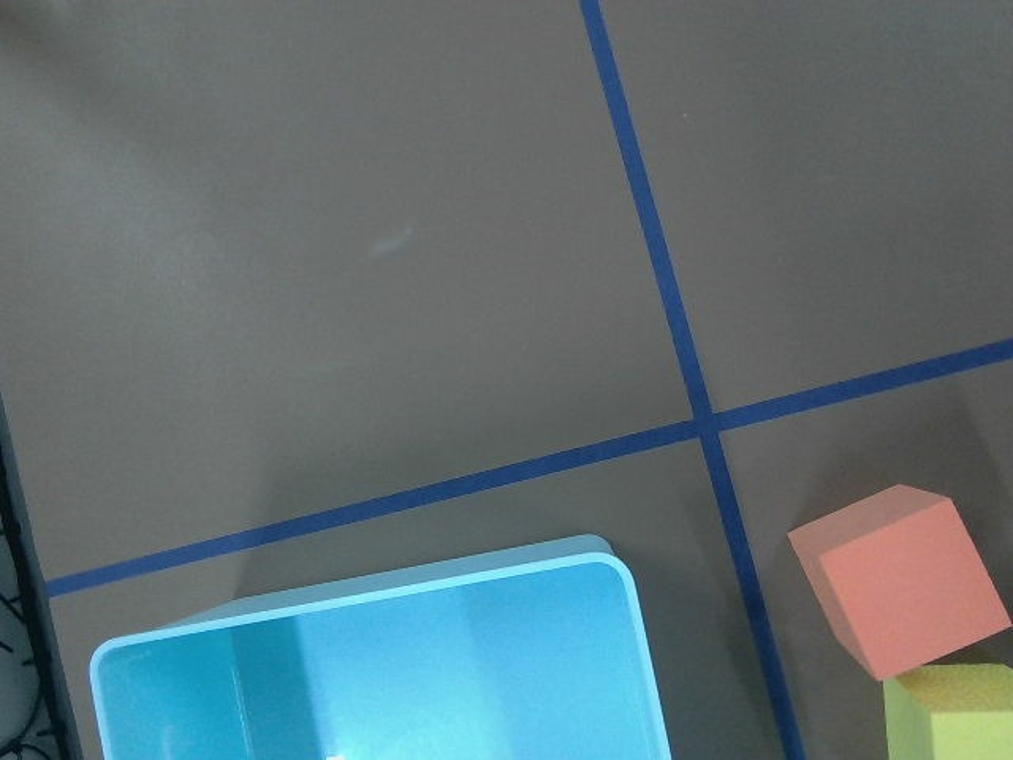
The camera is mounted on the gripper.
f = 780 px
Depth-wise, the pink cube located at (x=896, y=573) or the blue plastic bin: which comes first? the pink cube
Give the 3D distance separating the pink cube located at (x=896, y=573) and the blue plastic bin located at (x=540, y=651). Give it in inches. 7.1 in
